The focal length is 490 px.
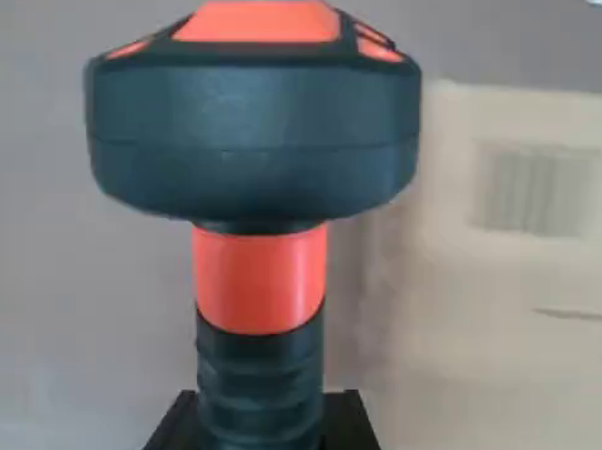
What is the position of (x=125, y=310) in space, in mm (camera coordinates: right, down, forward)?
(-179, 88, 492)

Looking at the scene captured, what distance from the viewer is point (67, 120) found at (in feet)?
1.563

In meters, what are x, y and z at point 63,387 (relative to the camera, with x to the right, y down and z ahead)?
(-0.251, 0.172, 0.503)

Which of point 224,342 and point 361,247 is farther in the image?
point 361,247

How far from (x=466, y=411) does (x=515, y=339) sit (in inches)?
1.77

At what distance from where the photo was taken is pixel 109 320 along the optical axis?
19.43 inches

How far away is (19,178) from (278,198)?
19.50 inches

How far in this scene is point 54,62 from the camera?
47.2 cm

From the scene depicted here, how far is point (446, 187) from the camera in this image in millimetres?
237

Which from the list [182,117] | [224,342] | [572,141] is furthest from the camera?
[572,141]

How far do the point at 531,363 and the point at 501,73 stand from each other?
305 millimetres

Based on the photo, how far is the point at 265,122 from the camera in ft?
0.230

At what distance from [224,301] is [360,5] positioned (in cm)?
42.6

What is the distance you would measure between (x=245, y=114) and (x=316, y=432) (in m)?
0.073

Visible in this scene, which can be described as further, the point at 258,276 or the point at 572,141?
the point at 572,141

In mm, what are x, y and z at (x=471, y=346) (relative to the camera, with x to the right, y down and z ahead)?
(86, 61, 242)

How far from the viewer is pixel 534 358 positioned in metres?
0.239

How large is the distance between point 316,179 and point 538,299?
0.204 metres

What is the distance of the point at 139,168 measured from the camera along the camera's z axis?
0.245 ft

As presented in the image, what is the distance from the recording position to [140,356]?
1.626ft

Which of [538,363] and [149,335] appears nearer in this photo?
[538,363]

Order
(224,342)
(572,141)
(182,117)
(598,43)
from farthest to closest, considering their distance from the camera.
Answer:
(598,43), (572,141), (224,342), (182,117)

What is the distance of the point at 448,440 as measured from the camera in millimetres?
246
